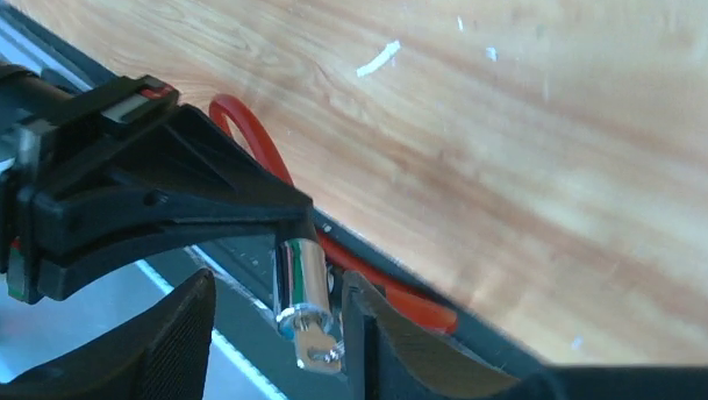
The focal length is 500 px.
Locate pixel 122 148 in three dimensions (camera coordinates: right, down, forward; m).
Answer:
(-0.094, -0.021, 0.194)

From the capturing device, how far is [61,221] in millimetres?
162

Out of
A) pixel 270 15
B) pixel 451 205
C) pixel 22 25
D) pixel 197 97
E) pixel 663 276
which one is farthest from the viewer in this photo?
pixel 22 25

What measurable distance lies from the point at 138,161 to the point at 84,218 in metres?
0.043

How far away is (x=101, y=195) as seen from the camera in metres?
0.172

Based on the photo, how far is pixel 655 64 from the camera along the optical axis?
9.89 inches

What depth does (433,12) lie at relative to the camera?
0.305m

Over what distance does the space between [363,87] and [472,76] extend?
2.82 inches

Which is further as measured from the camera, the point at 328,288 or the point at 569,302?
the point at 569,302

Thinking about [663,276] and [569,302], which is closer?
[663,276]

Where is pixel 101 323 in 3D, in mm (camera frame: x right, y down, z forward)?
(-279, 137, 520)

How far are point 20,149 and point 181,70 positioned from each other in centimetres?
28.6

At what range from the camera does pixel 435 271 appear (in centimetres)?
31.5

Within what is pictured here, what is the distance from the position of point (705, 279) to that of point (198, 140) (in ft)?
0.813

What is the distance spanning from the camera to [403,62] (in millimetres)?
317

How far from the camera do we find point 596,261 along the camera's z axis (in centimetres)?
26.9

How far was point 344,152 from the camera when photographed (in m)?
0.344

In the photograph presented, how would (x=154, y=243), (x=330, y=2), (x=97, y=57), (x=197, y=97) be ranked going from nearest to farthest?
(x=154, y=243) < (x=330, y=2) < (x=197, y=97) < (x=97, y=57)

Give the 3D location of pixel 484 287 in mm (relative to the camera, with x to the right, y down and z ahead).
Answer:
(75, 51, 299)

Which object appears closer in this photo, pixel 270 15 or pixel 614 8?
pixel 614 8

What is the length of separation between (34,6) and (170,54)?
0.265 m

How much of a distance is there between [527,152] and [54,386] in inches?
10.39

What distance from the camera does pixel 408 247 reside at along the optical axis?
0.323m
